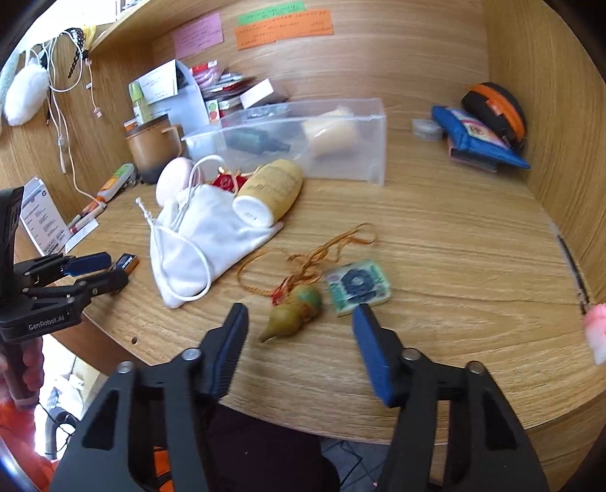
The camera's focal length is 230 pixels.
[INFO] gourd charm pixel: (294, 312)
[INFO] the small green card located at (358, 287) distance from viewpoint: 12.9 centimeters
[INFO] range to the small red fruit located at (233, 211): No small red fruit in this image
[INFO] measured distance pixel (244, 138) to the cream bottle located at (273, 193): 10.5 centimeters
[INFO] the desk located at (436, 242) range from camera: 16.3 centimeters
[INFO] pixel (334, 85) vs pixel (377, 280) closest: Pixel (377, 280)
